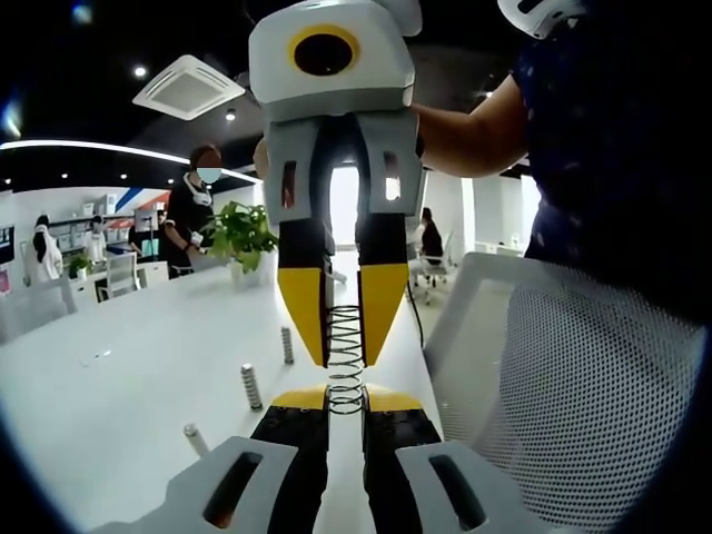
The plain pin seen at x=195, y=438 has a depth from the camera of 4.3 in.
Pixel x=379, y=333 has a depth from the camera of 3.8 in.
Pixel x=367, y=284 has a depth from the camera of 3.8 in.
Pixel x=293, y=156 has a depth from the camera of 4.2 in.
Pixel x=473, y=210 has a depth from the camera of 151.6 in.
Pixel x=391, y=125 has a depth from the camera of 4.1 in.
Of pixel x=176, y=121 and pixel x=174, y=421, the shallower in depth is pixel x=174, y=421.
The direct distance between the plain pin seen at x=195, y=438 and pixel x=174, y=421 works out to 4.4 in.
